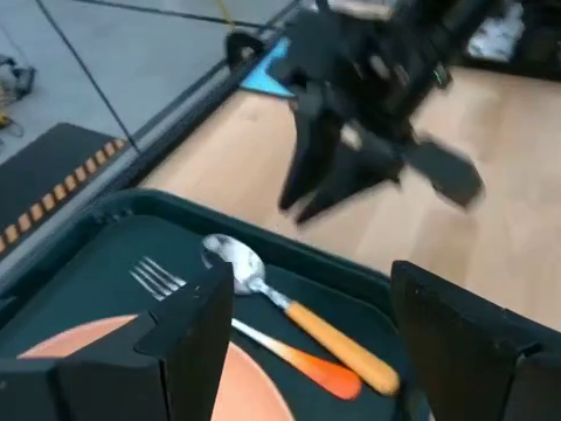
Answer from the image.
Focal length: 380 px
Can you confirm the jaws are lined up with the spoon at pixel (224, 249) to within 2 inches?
nope

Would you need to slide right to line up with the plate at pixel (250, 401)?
nope

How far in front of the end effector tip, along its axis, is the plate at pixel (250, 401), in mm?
Roughly 110 millimeters.

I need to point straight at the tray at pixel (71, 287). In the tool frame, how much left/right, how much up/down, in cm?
The alignment correction needed for the tray at pixel (71, 287) in gripper coordinates is 21.2 centimeters to the left and 13.4 centimeters down.

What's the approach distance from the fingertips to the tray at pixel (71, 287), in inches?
8.6 inches along the approach axis.

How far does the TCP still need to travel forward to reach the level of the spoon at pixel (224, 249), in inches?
About 9.1 inches.

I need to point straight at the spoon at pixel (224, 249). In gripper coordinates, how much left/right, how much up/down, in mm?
Move 65 millimeters to the left and 100 millimeters down.

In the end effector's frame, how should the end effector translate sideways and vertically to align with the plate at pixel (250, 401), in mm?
The in-plane displacement from the gripper axis to the plate at pixel (250, 401) amounts to 32 millimeters to the left and 162 millimeters down.

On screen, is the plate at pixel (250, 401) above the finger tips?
Nope.

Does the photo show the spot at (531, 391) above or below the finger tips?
The spot at (531, 391) appears below the finger tips in the photo.

